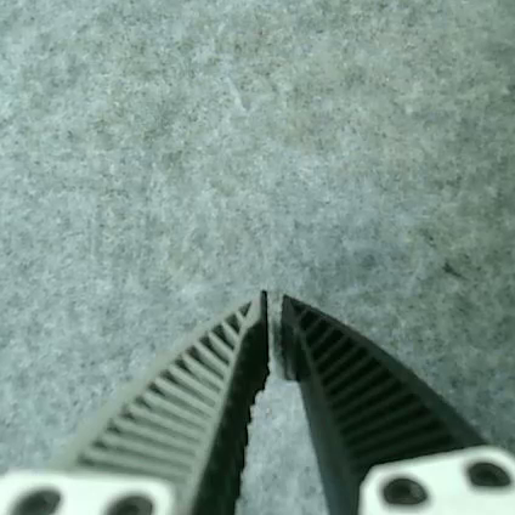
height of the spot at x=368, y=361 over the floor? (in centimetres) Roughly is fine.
5 centimetres
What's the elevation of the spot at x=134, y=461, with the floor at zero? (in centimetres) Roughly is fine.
8 centimetres
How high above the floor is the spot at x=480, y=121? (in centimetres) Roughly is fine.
0 centimetres
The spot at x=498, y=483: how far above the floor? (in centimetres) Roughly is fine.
7 centimetres
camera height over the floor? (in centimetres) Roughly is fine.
15 centimetres
